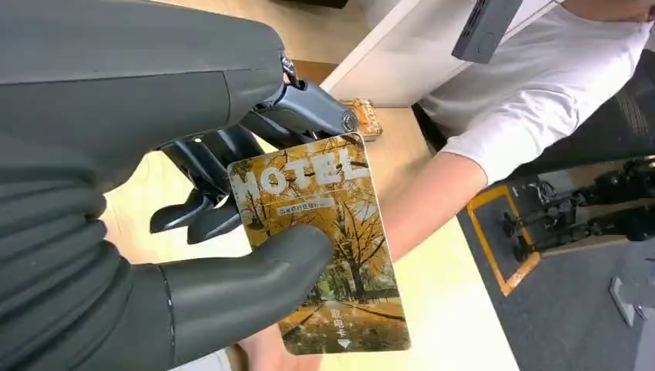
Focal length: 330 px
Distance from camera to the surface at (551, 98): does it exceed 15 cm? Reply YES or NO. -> YES.
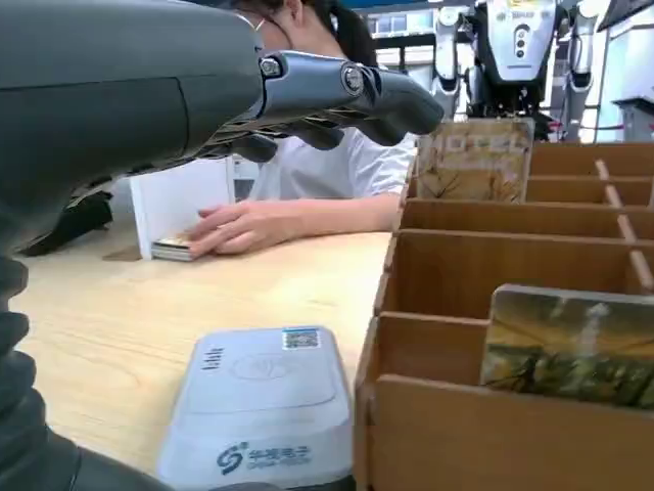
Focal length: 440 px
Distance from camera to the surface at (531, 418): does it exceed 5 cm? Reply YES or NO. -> YES.
